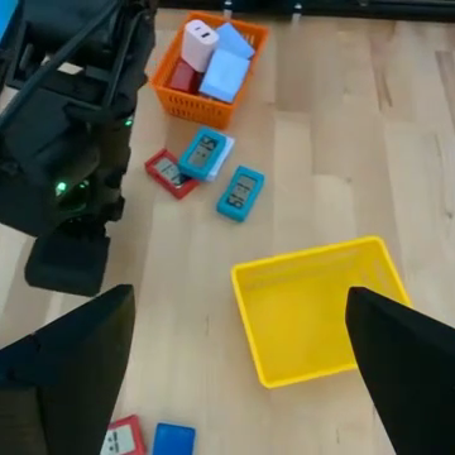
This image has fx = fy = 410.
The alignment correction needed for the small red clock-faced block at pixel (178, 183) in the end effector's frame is 1 inch left and 2 inches down.
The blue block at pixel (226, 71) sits 17 inches from the gripper's fingertips.
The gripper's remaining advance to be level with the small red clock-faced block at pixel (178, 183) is 15 inches.
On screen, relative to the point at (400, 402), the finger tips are higher.
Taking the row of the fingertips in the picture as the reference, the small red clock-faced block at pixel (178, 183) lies above it.
